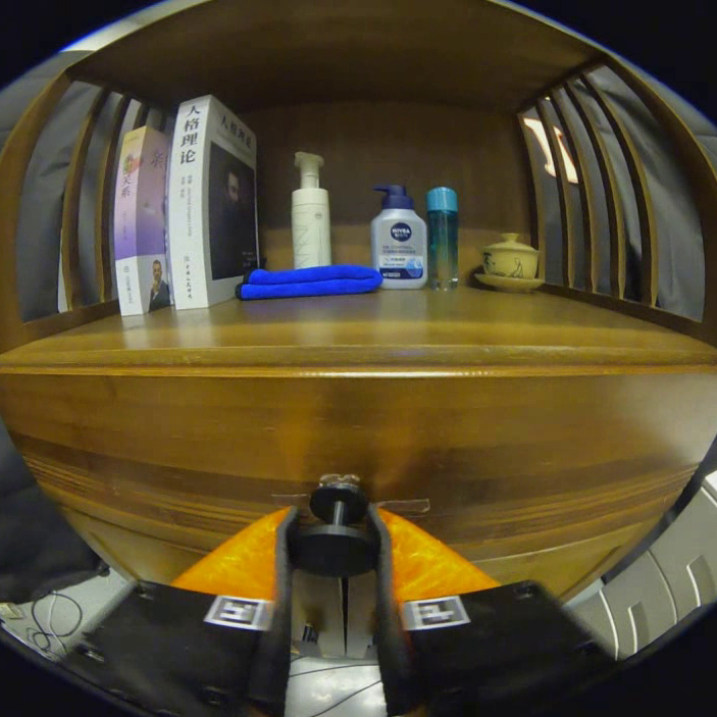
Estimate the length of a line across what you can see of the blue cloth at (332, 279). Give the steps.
True size ~ 13.1 cm
Opposite edges: (242, 285), (382, 277)
Size in pixels = sqrt((382 - 242)**2 + (285 - 277)**2) = 140 px
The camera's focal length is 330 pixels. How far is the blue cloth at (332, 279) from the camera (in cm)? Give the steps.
Depth = focal length * true size / size in pixels = 330 * 13.1 / 140 = 30.9 cm
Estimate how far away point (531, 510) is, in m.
0.143
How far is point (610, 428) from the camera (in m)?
0.124
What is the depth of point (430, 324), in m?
0.166
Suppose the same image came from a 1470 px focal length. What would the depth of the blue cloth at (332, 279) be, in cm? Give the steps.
Depth = focal length * true size / size in pixels = 1470 * 13.1 / 140 = 137.6 cm
